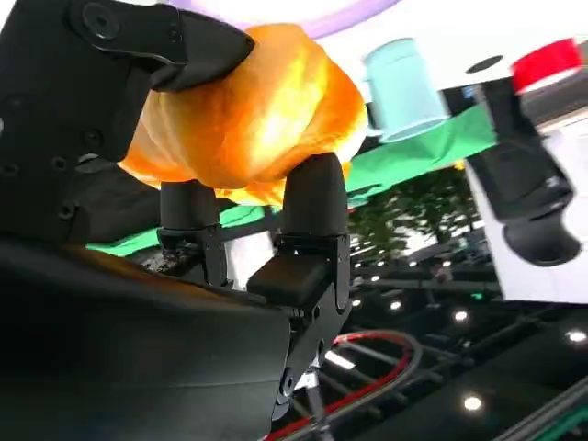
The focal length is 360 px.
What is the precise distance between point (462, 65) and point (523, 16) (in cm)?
12.7

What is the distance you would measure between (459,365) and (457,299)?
1.862 metres

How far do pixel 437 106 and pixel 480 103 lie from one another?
2.613 feet

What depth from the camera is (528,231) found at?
130.7cm

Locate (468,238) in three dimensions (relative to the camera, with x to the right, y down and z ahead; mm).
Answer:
(2313, 197, 4775)

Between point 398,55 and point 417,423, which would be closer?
point 398,55

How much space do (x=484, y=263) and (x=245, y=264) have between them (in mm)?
4678

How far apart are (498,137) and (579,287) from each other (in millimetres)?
1489

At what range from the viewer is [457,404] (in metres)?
3.045

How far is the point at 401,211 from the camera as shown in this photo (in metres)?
4.673

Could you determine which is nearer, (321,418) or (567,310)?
(321,418)

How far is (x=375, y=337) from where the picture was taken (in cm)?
479.3

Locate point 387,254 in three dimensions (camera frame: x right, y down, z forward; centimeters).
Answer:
(130.5, 44.0, 506.5)

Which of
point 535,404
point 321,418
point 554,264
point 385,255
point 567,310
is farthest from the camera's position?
point 385,255

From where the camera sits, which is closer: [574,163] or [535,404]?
[574,163]

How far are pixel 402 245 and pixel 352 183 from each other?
4.227 m

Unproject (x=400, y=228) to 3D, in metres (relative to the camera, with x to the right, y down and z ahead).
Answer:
(1.418, 0.062, 4.830)

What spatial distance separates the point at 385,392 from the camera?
3.423 meters

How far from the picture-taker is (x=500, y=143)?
49.63 inches

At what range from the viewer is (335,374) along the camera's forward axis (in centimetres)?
419.0

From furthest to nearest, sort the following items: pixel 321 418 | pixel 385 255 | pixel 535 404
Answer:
pixel 385 255
pixel 535 404
pixel 321 418

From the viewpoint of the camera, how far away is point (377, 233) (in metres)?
4.907

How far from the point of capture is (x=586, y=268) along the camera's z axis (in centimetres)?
205.8
